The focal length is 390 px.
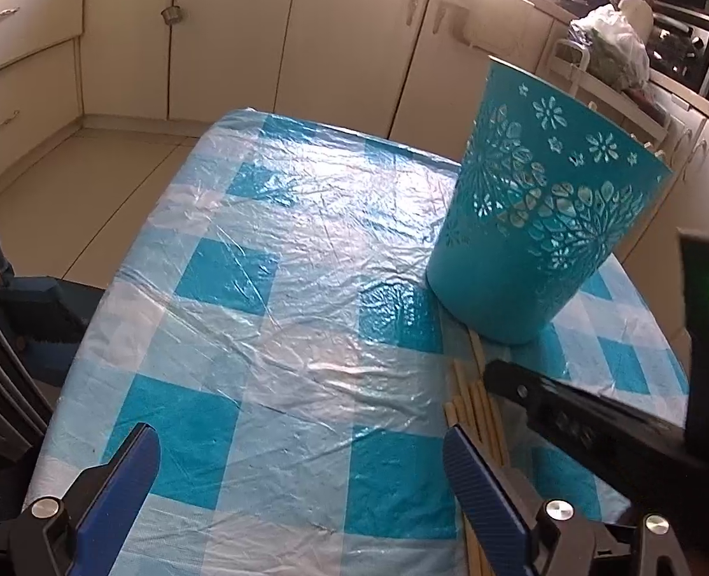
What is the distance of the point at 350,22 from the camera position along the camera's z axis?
938 mm

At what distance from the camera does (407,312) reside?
0.254 meters

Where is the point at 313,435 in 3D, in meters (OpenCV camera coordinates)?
(-0.018, 0.069, 0.176)

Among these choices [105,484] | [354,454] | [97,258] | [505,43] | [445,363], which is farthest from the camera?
[505,43]

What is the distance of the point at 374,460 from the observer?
0.573ft

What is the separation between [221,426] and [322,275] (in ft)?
0.403

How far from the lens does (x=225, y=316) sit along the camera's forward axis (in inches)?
8.29

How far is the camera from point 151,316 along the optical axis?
19.5cm

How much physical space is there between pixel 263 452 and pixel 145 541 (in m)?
0.068

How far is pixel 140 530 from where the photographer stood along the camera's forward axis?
4.63 inches

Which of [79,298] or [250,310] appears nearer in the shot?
[250,310]

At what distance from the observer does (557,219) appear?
0.186 meters

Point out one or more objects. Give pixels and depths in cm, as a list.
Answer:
- teal cut-out holder (538, 214): 19.1 cm
- blue checked tablecloth (289, 316): 22.4 cm
- blue dustpan (38, 322): 42.7 cm

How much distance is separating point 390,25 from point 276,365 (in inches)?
43.02

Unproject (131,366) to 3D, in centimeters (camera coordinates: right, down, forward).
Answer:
(-11.1, 3.8, 17.0)

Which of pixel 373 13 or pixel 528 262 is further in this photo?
pixel 373 13

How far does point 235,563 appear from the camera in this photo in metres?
0.122

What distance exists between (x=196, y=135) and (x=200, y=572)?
1357 millimetres
